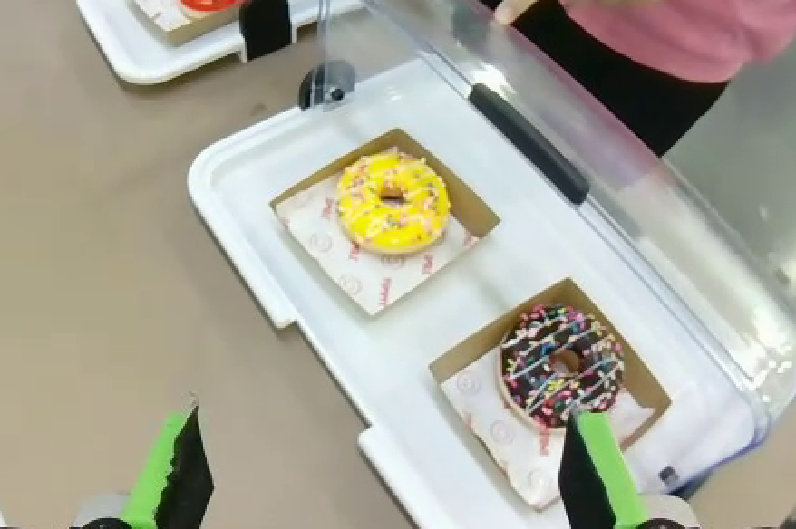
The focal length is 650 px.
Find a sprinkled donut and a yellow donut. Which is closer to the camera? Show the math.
Sprinkled donut: at (561, 363), depth ~ 45.8 cm
Yellow donut: at (392, 200), depth ~ 54.9 cm
Comparison: 45.8 < 54.9
Closer: sprinkled donut
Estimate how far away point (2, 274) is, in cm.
49.9
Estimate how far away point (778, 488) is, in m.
0.45
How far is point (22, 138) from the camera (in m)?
0.58
